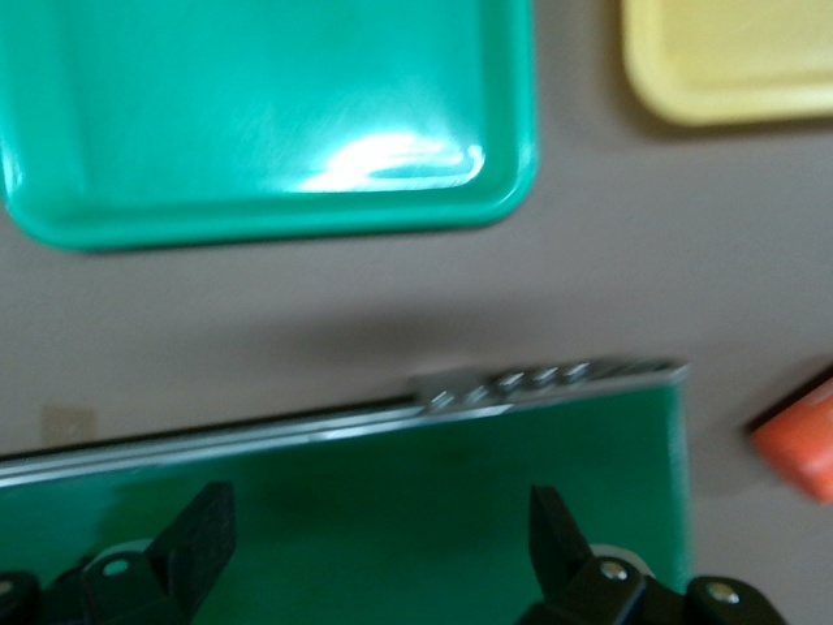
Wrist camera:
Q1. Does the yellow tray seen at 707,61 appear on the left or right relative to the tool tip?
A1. right

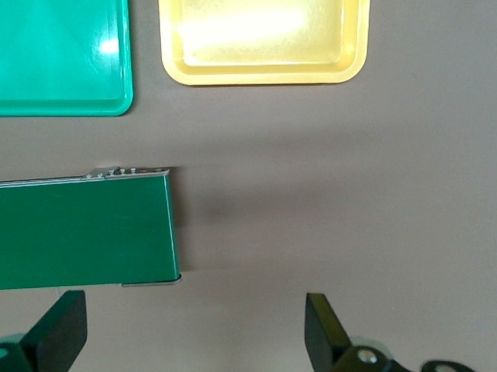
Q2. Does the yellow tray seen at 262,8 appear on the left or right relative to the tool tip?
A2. right

